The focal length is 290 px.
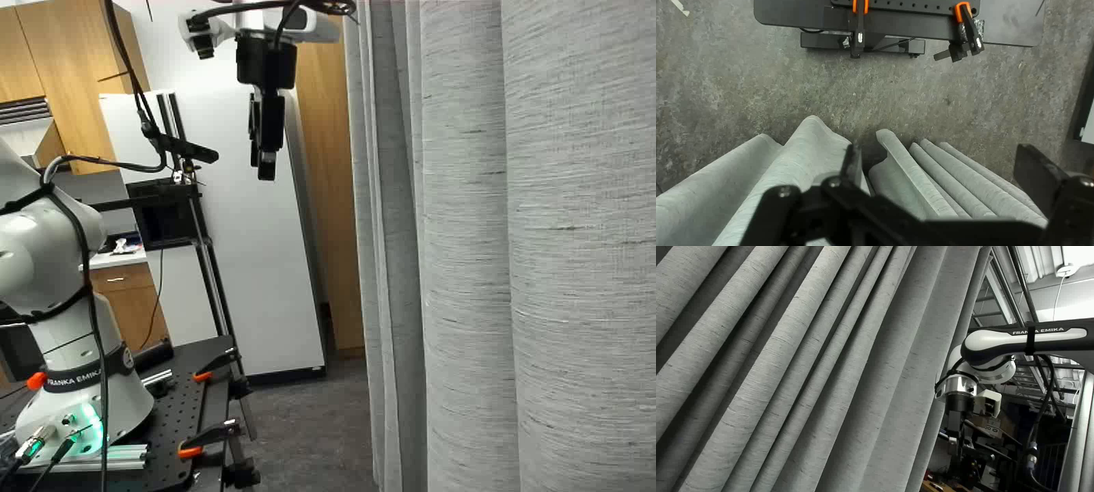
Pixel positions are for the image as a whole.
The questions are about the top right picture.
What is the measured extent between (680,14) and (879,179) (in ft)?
4.148

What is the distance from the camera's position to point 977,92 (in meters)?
1.695

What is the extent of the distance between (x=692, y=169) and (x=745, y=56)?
652 mm

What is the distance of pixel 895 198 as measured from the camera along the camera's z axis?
42.79 inches

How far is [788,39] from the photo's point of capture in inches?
58.67

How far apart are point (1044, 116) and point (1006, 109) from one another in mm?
291

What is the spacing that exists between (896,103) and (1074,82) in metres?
1.224

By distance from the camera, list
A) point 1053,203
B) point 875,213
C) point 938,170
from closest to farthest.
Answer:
point 875,213 → point 1053,203 → point 938,170

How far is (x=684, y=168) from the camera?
4.934 feet

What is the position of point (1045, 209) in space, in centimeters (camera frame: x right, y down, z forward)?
(7.8, 3.9, 13.0)

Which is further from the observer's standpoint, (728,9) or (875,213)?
(728,9)

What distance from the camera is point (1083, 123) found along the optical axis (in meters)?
1.858

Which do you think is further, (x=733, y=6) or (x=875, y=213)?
(x=733, y=6)

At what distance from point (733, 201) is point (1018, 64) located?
1.679 metres

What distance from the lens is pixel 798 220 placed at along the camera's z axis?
10.8 cm

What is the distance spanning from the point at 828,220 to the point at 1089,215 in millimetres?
91

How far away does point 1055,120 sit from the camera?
6.066ft

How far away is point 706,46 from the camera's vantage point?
1450 mm

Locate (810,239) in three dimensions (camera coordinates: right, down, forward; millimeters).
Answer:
(-26, 47, 117)

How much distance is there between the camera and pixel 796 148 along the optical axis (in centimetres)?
86.4

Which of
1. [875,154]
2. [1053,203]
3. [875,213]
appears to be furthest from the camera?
[875,154]

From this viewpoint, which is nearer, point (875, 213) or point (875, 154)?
point (875, 213)

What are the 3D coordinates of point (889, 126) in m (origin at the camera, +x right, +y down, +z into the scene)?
(0.084, 0.018, 1.633)
